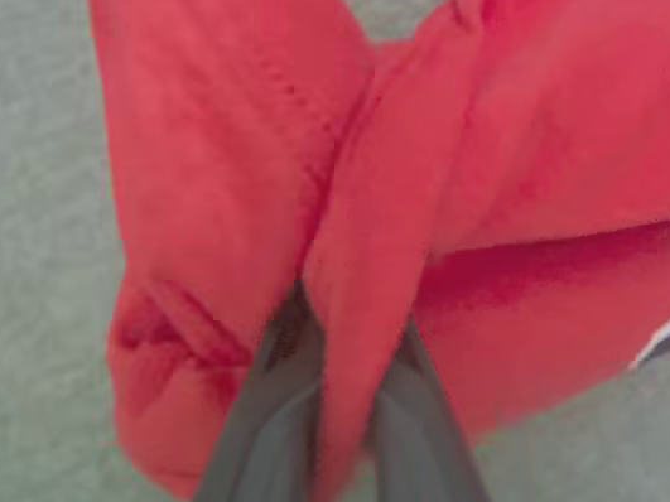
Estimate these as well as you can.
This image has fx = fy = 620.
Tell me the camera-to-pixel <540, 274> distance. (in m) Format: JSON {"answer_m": 0.11}
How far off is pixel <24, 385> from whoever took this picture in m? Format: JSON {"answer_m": 0.12}
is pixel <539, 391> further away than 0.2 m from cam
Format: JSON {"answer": false}
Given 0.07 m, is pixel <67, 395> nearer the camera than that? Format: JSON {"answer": false}
